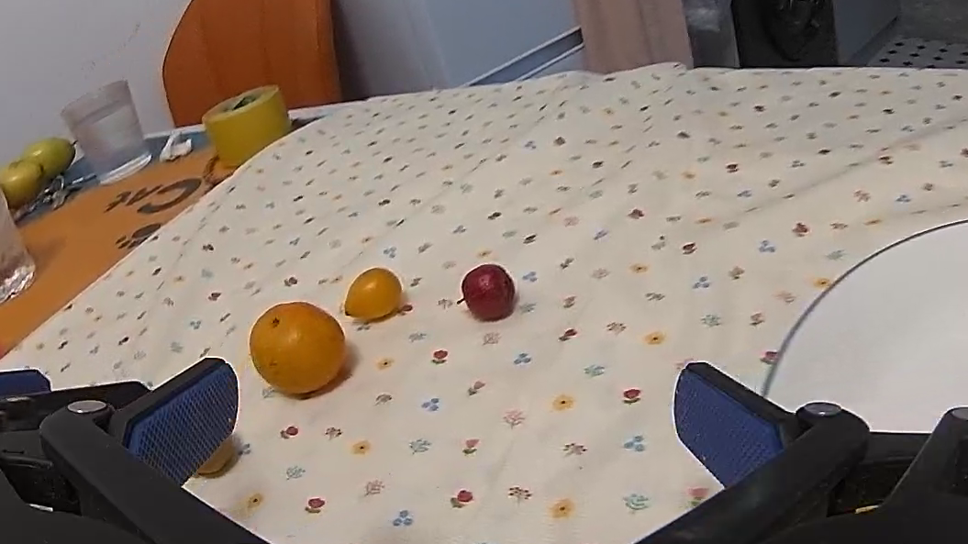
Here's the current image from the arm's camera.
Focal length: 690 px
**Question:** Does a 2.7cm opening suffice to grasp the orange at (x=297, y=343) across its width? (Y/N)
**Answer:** N.

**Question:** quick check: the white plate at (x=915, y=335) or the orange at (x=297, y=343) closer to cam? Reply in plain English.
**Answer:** For the white plate at (x=915, y=335) versus the orange at (x=297, y=343), closer to the camera is the white plate.

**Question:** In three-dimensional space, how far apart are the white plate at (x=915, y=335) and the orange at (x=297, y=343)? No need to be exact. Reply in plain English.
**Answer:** The real-world distance between the white plate at (x=915, y=335) and the orange at (x=297, y=343) is approximately 24cm.

